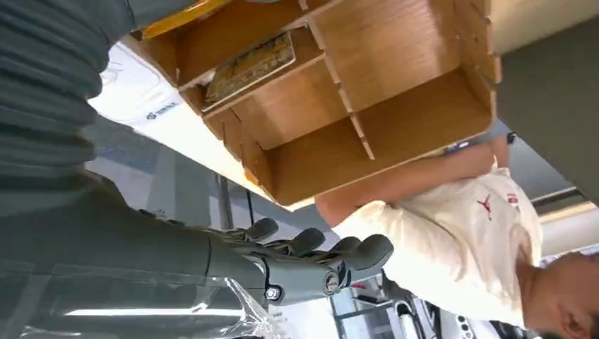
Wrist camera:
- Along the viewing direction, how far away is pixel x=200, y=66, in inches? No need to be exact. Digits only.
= 8
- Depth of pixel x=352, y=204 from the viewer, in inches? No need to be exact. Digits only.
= 23
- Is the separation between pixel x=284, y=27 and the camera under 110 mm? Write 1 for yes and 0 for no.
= 0
